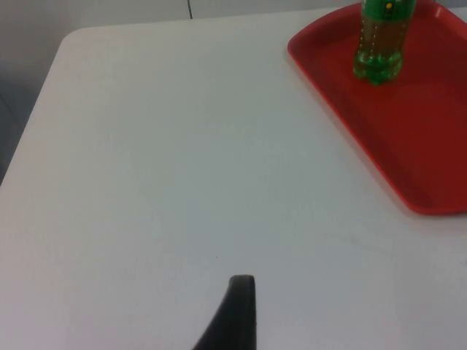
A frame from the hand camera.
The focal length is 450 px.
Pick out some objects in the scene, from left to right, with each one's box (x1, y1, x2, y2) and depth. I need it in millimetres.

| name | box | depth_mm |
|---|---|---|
| red tray | [288, 0, 467, 214] | 542 |
| green bottle | [354, 0, 416, 84] | 573 |

